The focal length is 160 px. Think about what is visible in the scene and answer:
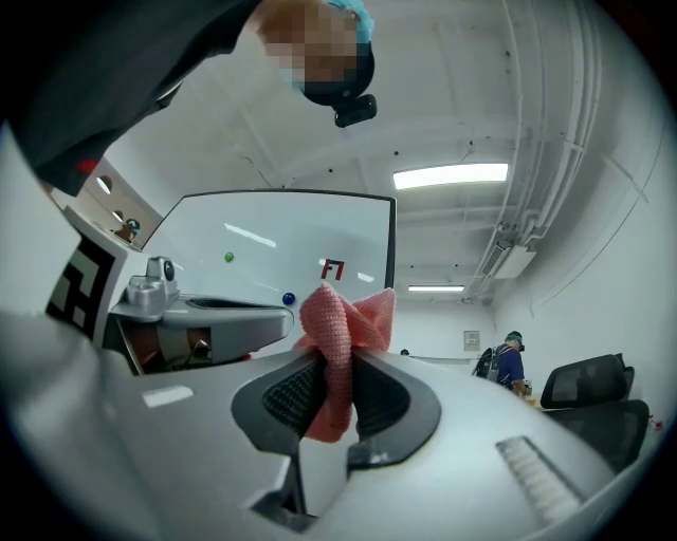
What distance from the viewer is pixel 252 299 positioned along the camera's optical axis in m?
0.354

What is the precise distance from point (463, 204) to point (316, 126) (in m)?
2.573

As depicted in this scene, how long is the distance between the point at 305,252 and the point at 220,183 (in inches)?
163.38

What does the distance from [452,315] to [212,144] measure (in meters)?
7.269

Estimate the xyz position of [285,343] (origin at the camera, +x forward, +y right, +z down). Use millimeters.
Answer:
(301, -114, 159)

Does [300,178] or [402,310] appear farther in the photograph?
[402,310]

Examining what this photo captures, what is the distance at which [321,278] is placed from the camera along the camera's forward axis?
377 mm

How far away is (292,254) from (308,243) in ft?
0.174

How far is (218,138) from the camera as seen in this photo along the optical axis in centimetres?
210.5

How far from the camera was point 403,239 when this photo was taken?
9.851 feet

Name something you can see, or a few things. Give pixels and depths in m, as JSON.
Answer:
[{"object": "cloth", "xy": [335, 329], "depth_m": 0.095}, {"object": "board", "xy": [286, 255], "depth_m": 0.418}]

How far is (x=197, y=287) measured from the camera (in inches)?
14.79

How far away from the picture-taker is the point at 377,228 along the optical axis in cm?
45.4

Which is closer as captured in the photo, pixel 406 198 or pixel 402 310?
pixel 406 198

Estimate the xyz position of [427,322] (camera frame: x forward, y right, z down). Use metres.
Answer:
(4.197, 2.548, 1.628)

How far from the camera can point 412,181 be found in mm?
1423

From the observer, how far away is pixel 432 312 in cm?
432.2

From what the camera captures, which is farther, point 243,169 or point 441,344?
point 441,344
